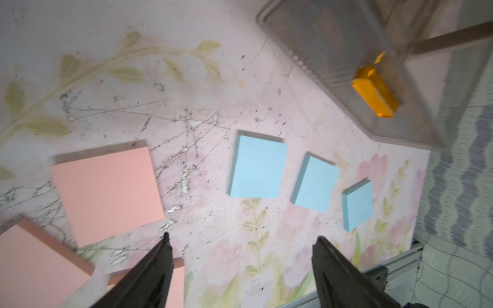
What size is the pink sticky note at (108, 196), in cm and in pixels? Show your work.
Physical span ≈ 7.6 cm
Opposite edges: (98, 156), (118, 233)
Span in pixels = sqrt((118 - 98)^2 + (233 - 156)^2) = 80 px
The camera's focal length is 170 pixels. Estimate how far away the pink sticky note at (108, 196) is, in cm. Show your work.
Depth = focal length * physical span / span in pixels = 170 * 7.6 / 80 = 16.1 cm
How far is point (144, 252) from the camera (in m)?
0.197
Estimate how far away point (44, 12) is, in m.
0.140
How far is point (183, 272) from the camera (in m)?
0.209
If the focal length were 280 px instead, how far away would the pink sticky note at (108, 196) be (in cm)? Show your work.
Depth = focal length * physical span / span in pixels = 280 * 7.6 / 80 = 26.6 cm
